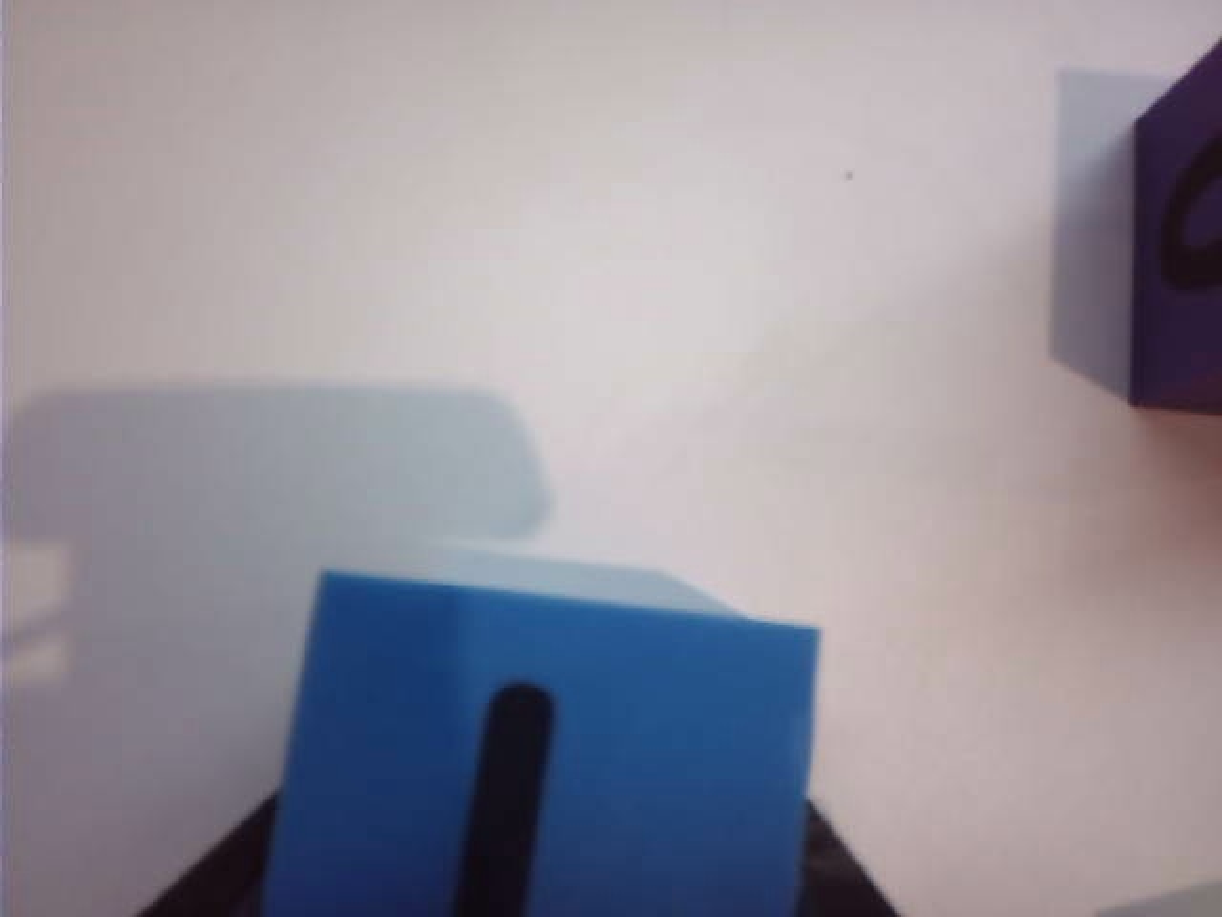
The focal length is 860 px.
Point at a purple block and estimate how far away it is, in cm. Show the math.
Position in the image: (1177, 281)
Edge pixels: (1176, 85), (1176, 407)
Size in the image = 407 − 85 = 322 px
Actual size ≈ 5.0 cm
Depth = focal length × actual size ÷ size in the image = 860 × 5.0 ÷ 322 = 13.4 cm
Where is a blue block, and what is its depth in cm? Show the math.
Position in the image: (638, 772)
Edge pixels: (291, 744), (802, 790)
Size in the image = √((802 − 291)² + (790 − 744)²) = 513 px
Actual size ≈ 4.9 cm
Depth = focal length × actual size ÷ size in the image = 860 × 4.9 ÷ 513 = 8.2 cm
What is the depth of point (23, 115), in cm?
15.1
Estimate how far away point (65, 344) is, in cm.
14.4
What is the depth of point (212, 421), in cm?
14.2
